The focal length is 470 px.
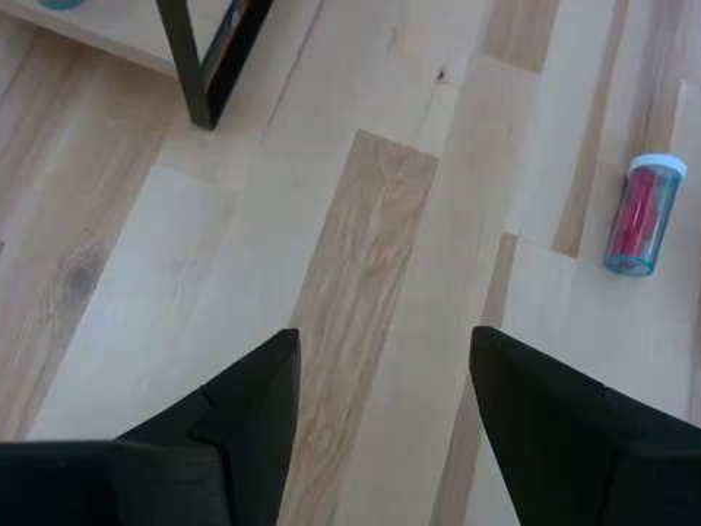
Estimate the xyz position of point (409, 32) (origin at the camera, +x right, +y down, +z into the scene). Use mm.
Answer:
(33, -130, 269)

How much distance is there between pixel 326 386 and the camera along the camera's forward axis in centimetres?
21.9

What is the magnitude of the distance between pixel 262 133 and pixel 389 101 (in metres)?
0.071

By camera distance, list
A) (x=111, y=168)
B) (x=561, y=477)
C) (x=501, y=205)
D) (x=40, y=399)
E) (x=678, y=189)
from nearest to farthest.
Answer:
(x=561, y=477) < (x=40, y=399) < (x=111, y=168) < (x=501, y=205) < (x=678, y=189)

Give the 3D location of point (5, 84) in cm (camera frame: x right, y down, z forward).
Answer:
(-16.5, -8.6, 22.2)

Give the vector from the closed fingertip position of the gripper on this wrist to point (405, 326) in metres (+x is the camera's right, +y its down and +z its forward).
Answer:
(0.019, 0.011, 0.123)

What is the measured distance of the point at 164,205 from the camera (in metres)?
0.224

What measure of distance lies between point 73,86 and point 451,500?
0.879ft

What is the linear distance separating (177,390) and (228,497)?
162 millimetres

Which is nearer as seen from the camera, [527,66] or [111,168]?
[111,168]

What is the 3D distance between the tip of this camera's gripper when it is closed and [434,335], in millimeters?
130

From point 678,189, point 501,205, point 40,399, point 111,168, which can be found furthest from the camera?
point 678,189

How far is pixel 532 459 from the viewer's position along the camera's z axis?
78 mm

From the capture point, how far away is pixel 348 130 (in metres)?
0.249

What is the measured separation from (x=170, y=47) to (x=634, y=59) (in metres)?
0.273

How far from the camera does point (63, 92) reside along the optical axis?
0.741 ft

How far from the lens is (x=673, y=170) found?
9.82 inches

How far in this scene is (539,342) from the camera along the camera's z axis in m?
0.243

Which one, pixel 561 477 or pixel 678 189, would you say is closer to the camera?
pixel 561 477

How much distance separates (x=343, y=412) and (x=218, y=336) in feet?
0.222

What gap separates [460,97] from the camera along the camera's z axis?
266 millimetres

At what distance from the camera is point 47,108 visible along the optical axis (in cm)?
22.3

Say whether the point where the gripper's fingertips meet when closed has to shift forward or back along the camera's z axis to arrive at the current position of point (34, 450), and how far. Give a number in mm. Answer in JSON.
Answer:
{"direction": "back", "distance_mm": 75}

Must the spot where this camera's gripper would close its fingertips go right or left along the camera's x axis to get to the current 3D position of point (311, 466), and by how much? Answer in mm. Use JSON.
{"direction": "left", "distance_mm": 26}

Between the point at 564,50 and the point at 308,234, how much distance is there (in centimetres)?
19.4

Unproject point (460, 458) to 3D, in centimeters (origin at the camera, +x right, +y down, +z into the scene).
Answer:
(5.2, 9.2, 22.3)

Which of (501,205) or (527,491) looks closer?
(527,491)
